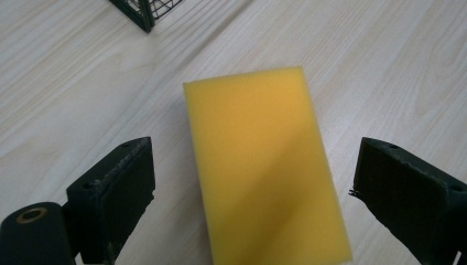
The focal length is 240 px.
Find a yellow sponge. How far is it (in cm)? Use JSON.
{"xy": [274, 218], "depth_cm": 12.1}
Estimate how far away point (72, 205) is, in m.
0.061
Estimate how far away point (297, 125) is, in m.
0.132
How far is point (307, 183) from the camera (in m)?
0.126
